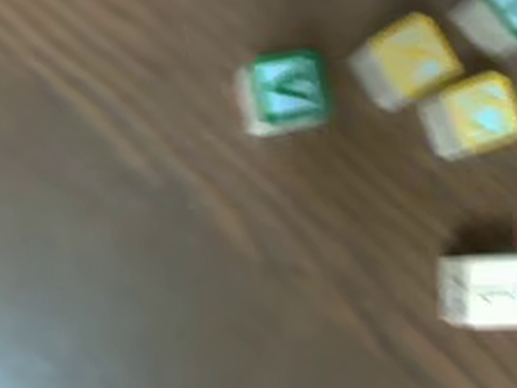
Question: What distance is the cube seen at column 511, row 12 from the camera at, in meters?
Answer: 0.342

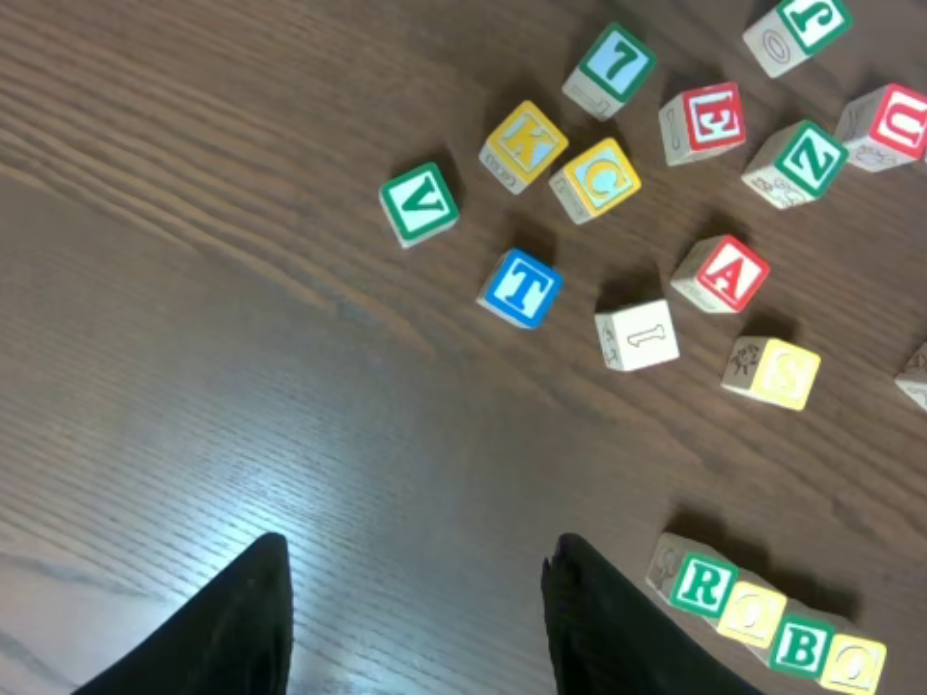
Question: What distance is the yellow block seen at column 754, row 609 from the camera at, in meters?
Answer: 0.321

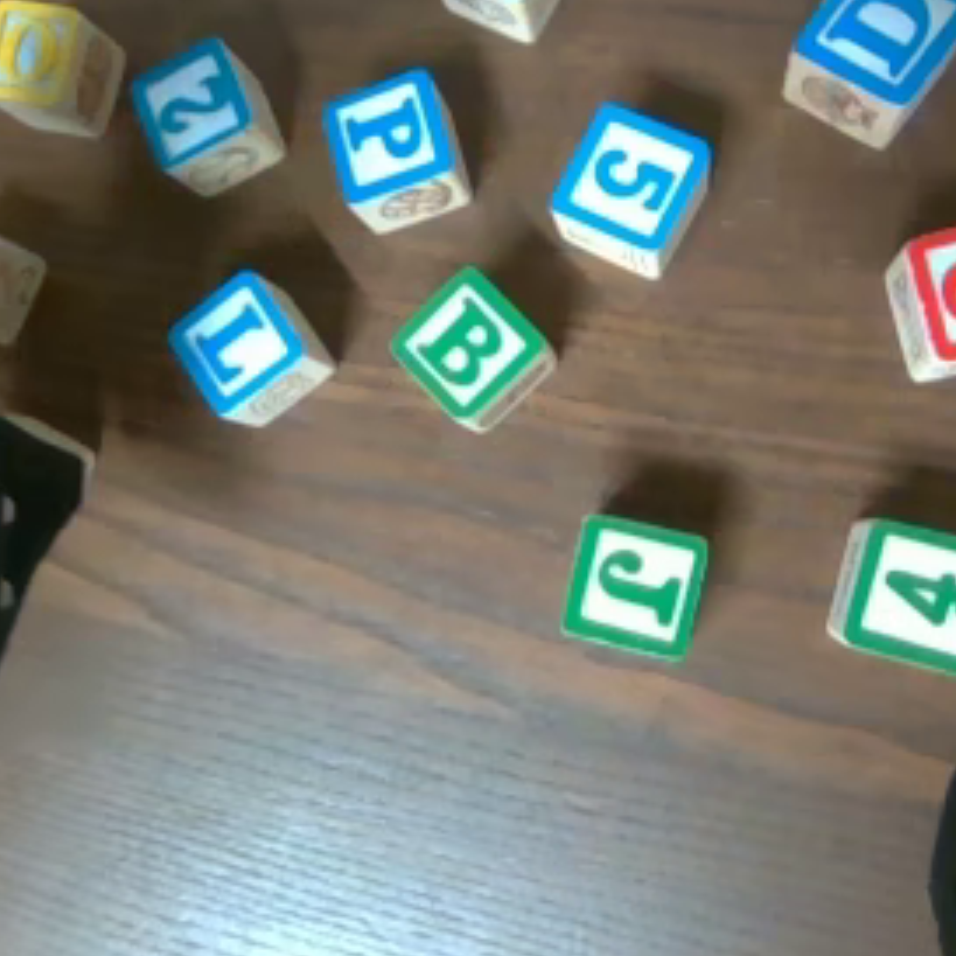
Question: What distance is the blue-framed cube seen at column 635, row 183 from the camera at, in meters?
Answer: 0.279

